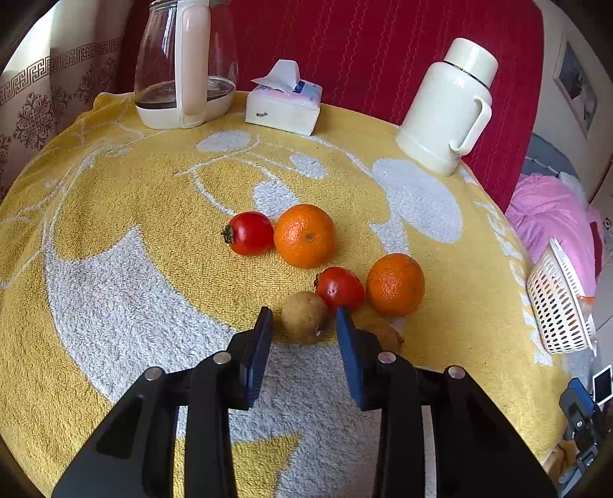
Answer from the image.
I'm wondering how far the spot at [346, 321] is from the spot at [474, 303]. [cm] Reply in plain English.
Going straight from the spot at [474, 303] to the spot at [346, 321] covers 15.5 centimeters.
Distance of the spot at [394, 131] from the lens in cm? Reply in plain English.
The spot at [394, 131] lies at roughly 38.2 centimeters from the camera.
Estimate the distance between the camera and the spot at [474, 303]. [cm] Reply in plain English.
The z-distance from the camera to the spot at [474, 303] is 17.4 centimeters.
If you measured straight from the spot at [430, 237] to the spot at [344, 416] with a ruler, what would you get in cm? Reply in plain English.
A straight line from the spot at [430, 237] to the spot at [344, 416] would be 18.3 centimeters long.
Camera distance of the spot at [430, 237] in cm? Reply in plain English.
The estimated depth of the spot at [430, 237] from the camera is 21.2 centimeters.
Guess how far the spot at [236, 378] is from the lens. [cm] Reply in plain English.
The distance between the lens and the spot at [236, 378] is 7.1 centimeters.
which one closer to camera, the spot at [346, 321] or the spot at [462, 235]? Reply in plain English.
Weighing the spot at [346, 321] against the spot at [462, 235] for camera distance, the nearer is the spot at [346, 321].
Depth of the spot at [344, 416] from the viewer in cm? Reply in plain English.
Seen from the camera, the spot at [344, 416] lies at a depth of 10.2 centimeters.
